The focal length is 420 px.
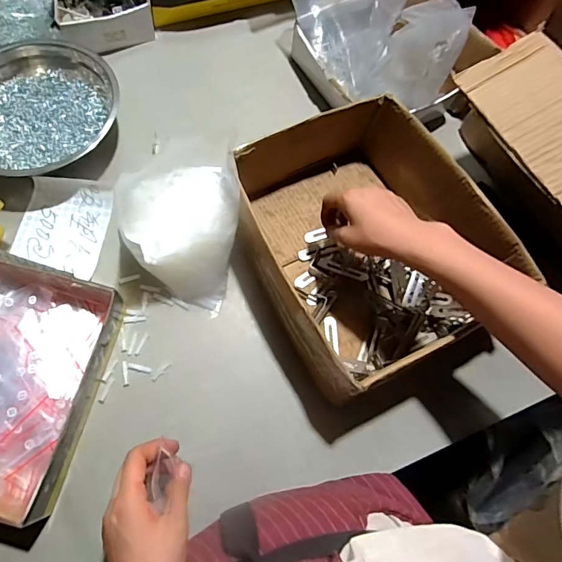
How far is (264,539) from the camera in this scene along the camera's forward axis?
367 millimetres

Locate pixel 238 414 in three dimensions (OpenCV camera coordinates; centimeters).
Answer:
(-5.8, 16.7, 54.1)

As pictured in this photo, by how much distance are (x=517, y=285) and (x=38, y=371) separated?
500 mm

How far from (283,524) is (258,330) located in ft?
0.774

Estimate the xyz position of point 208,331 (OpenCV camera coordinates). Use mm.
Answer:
(-99, 65, 553)

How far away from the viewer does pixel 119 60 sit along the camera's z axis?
672 mm

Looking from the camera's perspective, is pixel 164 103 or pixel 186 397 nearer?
pixel 186 397

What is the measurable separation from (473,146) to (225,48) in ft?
1.481

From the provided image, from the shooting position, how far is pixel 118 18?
648 mm

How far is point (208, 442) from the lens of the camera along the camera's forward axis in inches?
20.56

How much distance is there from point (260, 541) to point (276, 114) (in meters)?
0.597

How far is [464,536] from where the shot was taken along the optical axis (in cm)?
35.9

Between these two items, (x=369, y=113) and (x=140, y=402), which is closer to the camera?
(x=140, y=402)

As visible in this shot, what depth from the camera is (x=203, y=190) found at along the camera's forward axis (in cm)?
54.0

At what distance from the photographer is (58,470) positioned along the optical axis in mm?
430

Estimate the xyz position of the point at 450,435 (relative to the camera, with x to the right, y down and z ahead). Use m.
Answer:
(0.198, 0.184, 0.555)

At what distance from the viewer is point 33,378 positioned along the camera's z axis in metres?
0.452

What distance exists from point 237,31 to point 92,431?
27.81 inches

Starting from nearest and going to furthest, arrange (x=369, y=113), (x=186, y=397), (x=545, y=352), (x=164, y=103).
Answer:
(x=545, y=352) → (x=186, y=397) → (x=369, y=113) → (x=164, y=103)

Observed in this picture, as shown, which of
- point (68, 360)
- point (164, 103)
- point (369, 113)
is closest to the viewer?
point (68, 360)

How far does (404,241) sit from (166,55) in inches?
21.56

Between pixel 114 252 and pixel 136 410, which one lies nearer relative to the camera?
pixel 136 410

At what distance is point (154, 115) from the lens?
650 millimetres
